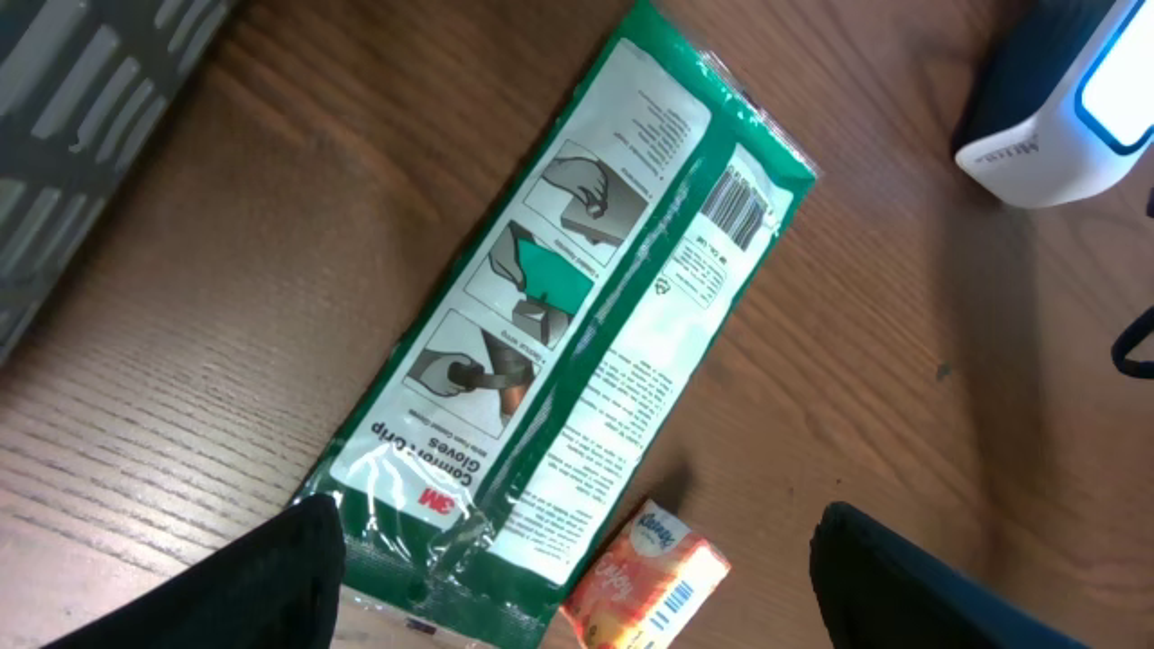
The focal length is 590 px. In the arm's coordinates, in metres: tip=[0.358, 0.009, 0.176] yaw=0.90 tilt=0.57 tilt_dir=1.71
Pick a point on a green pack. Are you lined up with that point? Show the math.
Green pack: pixel (482, 457)
Going straight down, the gripper lands at: (418, 381)
Gap right in the image ≈ 0.028 m
Gap up in the image ≈ -0.037 m
Image right, in the arm's axes = (cos(yaw), sin(yaw)) = (cos(0.90), sin(0.90)) = (0.622, 0.783)
Image up, in the arm's axes = (-sin(yaw), cos(yaw)) = (-0.783, 0.622)
Move = gap right × image right + gap up × image up = 0.028 × (0.622, 0.783) + (-0.037) × (-0.783, 0.622) = (0.046, -0.001) m
Goal = tip + move = (0.358, 0.009) + (0.046, -0.001) = (0.404, 0.008) m
Length of the move = √(0.046² + (-0.001)²) = 0.046 m
Lined up (within 0.02 m)? 0.046 ≥ 0.02, so no
